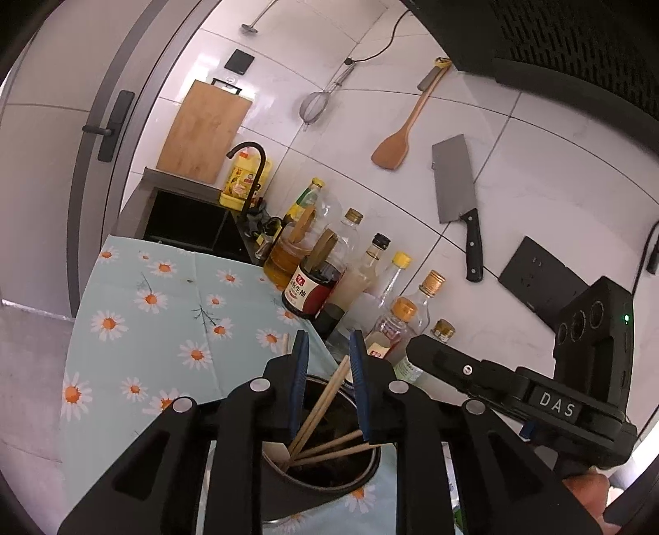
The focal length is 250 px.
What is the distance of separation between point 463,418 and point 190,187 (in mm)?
1045

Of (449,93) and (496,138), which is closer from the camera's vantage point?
(496,138)

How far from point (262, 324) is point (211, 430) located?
429mm

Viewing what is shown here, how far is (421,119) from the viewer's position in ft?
1.638

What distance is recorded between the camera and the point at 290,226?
61.6 cm

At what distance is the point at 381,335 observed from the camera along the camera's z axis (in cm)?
38.3

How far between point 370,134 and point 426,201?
0.957ft

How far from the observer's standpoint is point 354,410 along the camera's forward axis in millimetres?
192

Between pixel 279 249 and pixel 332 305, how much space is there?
205 millimetres

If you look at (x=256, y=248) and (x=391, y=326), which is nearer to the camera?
(x=391, y=326)

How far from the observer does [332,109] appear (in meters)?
0.788

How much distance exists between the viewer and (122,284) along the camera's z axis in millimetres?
332

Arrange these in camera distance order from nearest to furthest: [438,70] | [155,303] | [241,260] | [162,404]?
[162,404]
[155,303]
[438,70]
[241,260]

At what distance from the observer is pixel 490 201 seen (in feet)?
1.221

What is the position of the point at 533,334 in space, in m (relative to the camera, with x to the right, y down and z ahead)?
(0.309, 0.090, 0.290)

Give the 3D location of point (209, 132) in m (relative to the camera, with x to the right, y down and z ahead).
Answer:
(-0.451, -0.529, 0.758)

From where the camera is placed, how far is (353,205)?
63.1 cm

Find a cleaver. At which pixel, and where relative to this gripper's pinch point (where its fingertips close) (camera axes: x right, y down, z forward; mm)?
[457,181], offset (236, -209, 279)

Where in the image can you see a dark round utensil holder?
(330, 486)
